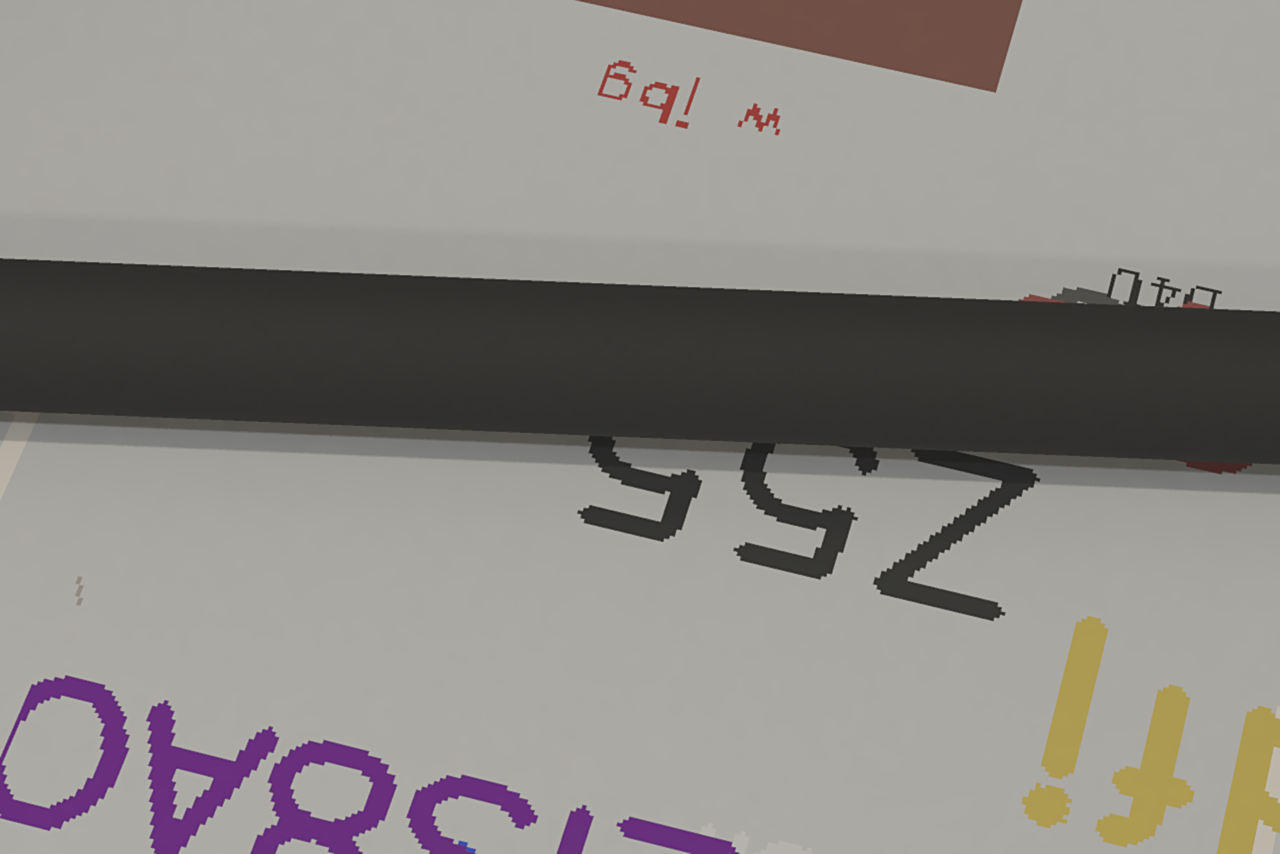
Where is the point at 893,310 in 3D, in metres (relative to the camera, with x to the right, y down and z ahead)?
(0.040, -0.019, 0.603)

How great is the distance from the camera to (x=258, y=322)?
0.600 m

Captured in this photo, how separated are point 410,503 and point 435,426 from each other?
0.52 inches

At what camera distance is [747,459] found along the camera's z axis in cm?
61.6

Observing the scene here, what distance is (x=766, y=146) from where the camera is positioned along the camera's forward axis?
654 millimetres

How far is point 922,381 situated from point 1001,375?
0.012 meters

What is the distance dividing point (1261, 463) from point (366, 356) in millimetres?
144

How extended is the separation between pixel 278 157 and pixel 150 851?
13.6 cm

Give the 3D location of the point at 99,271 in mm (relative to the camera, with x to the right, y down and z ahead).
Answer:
(-86, -25, 606)

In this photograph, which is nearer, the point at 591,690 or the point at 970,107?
the point at 591,690

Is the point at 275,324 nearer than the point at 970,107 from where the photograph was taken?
Yes

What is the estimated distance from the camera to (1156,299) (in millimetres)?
637

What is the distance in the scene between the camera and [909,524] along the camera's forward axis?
0.610 m

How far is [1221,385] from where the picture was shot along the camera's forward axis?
59.8 cm

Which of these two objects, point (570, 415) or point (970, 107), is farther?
point (970, 107)

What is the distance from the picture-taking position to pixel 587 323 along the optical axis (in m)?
0.600

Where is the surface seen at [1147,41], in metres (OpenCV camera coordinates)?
(0.090, -0.068, 0.670)

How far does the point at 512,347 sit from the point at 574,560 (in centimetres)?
3.6

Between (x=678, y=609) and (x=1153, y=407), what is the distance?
82 millimetres

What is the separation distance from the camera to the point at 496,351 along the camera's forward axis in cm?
59.9

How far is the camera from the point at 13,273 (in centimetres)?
60.4
